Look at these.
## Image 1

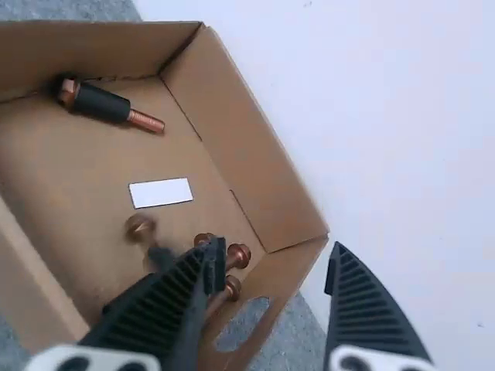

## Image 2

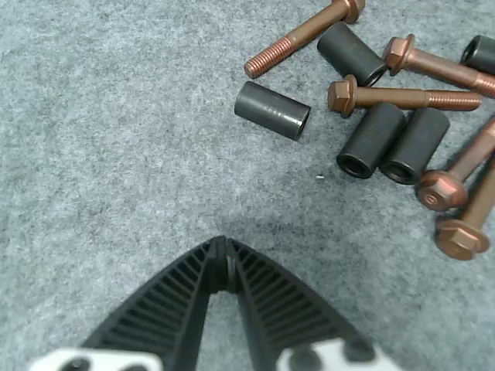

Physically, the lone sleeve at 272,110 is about 35 millimetres in length.
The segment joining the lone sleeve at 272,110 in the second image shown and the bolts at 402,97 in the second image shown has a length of 64 millimetres.
